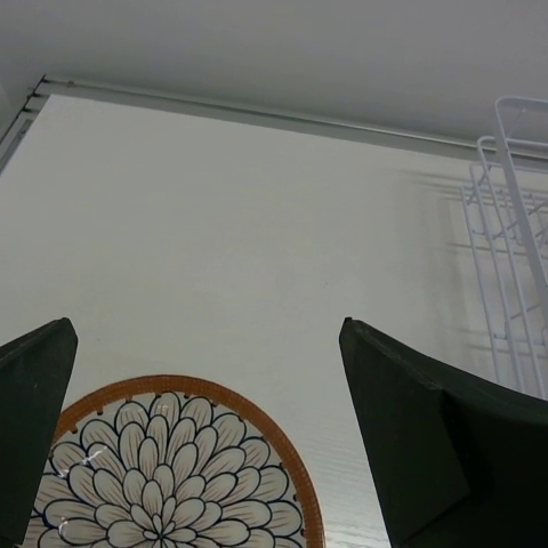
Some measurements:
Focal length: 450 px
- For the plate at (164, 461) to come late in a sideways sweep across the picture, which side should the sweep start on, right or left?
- Right
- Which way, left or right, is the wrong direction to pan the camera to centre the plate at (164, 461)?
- Right
